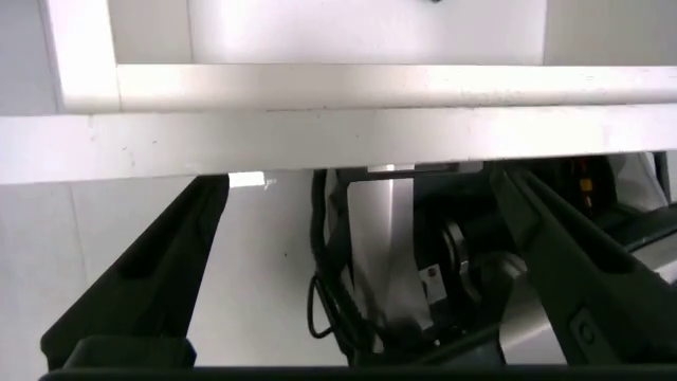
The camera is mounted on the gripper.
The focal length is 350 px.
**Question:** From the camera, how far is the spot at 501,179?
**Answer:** Approx. 11.9 centimeters

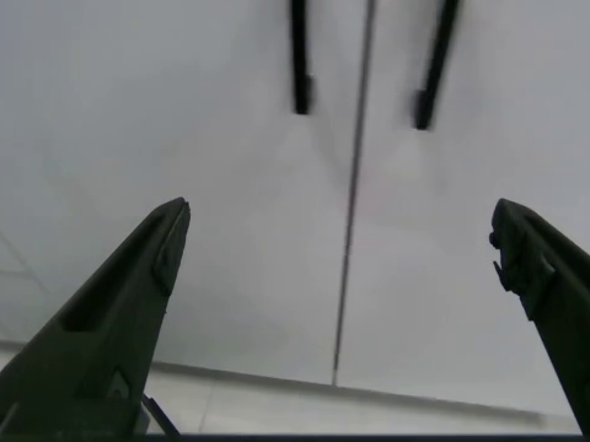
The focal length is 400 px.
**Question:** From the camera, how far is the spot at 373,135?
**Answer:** Approx. 29.9 centimeters

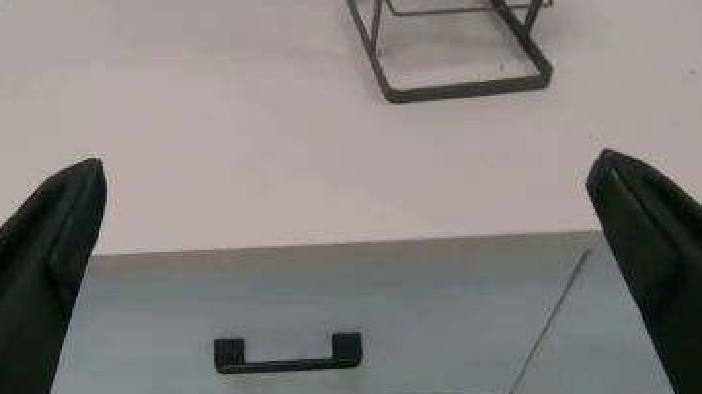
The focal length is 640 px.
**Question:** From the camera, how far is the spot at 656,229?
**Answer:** Approx. 10.7 centimeters

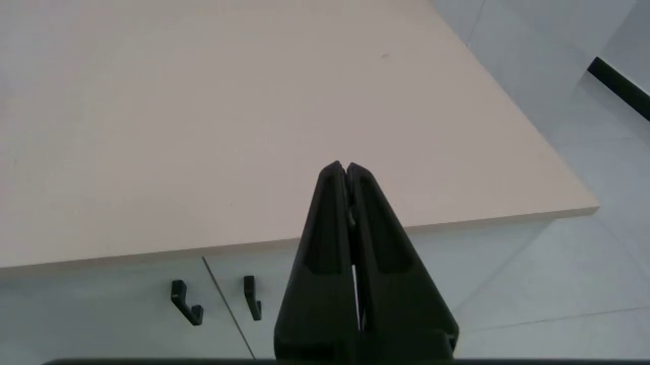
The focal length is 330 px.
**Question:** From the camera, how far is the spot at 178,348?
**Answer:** Approx. 59.6 centimeters

